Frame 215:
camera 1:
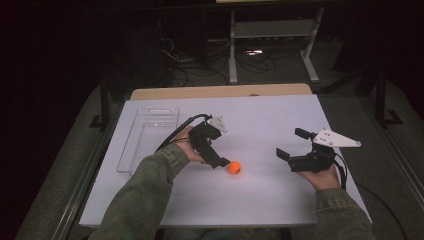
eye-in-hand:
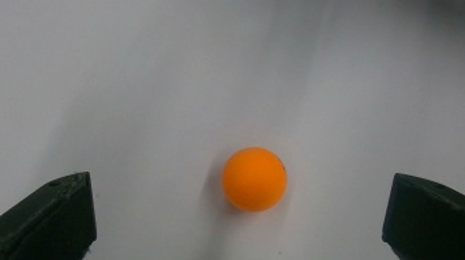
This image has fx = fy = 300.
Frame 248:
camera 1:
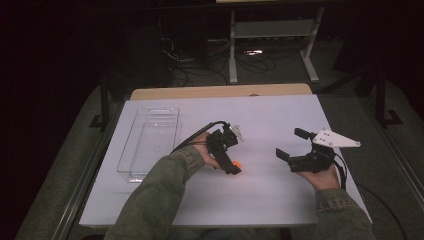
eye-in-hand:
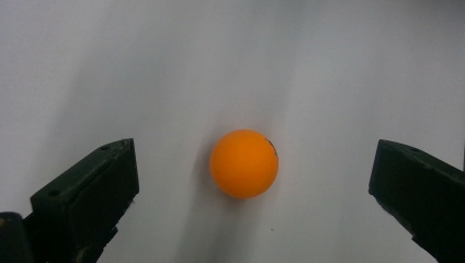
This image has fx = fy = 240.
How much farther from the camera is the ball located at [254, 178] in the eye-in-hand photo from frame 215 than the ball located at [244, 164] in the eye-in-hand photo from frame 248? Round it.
4 cm

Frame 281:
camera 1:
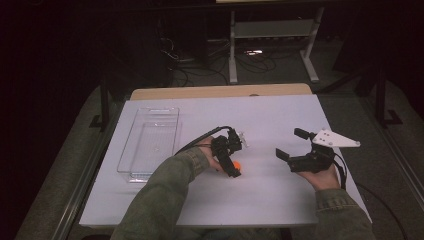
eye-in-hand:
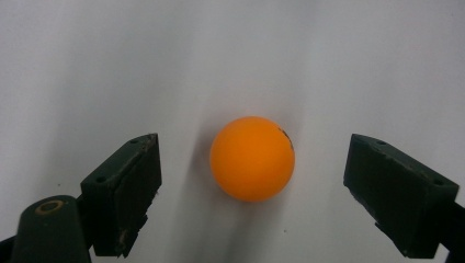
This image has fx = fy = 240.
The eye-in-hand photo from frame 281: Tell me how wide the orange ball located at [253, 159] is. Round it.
About 4 cm

